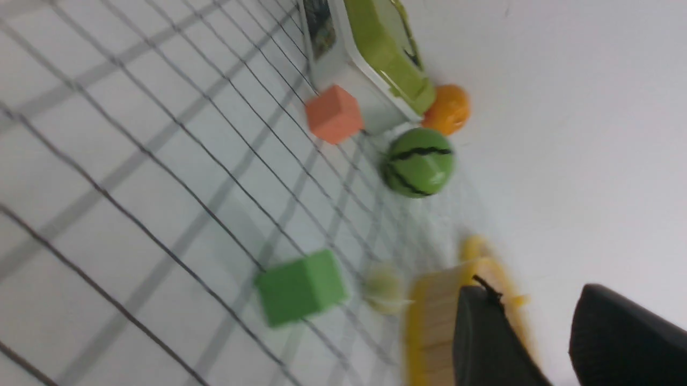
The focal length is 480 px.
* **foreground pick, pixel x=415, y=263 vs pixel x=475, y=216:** pixel x=415, y=263
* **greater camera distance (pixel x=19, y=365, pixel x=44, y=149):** pixel x=44, y=149
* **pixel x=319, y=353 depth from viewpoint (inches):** 11.8
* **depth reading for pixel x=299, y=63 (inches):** 20.2
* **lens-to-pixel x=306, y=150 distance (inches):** 16.4
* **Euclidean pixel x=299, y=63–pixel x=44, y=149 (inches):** 12.8
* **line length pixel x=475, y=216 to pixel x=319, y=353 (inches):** 18.5
